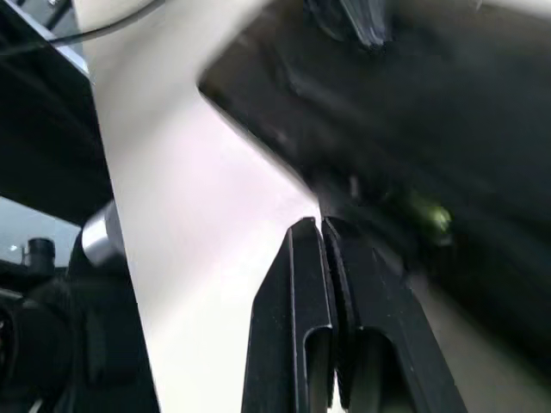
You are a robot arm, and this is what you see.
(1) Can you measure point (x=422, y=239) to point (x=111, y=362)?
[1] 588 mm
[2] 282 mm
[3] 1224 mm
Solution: 2
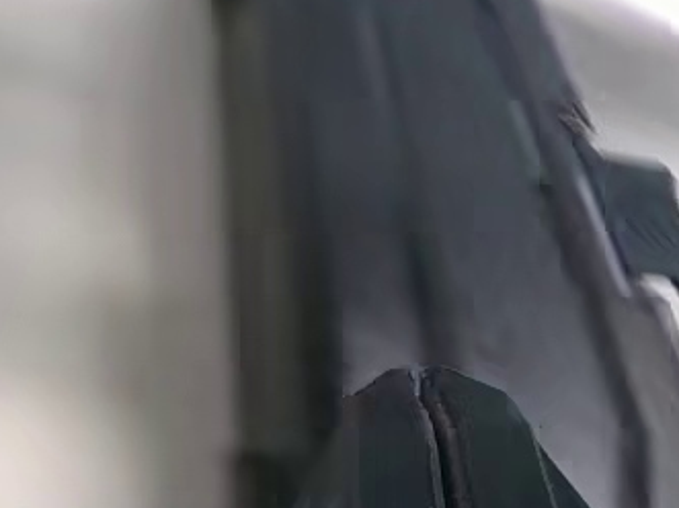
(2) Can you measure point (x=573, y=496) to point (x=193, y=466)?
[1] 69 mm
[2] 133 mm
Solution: 1
